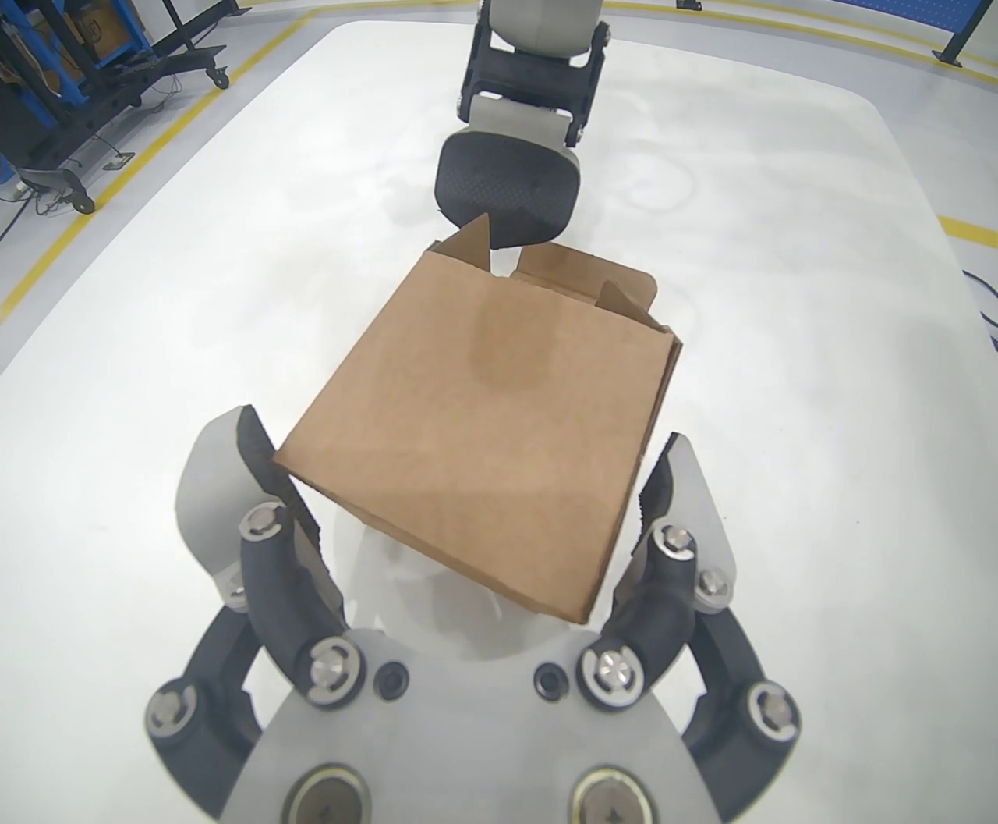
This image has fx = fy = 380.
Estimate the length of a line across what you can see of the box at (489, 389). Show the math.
True size ≈ 8.5 cm
Endpoints: (369, 327), (639, 468)
Size in the image = sqrt((639 - 369)^2 + (468 - 327)^2) = 305 px
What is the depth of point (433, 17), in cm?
192.2
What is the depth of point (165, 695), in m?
0.06
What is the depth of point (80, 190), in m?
1.27
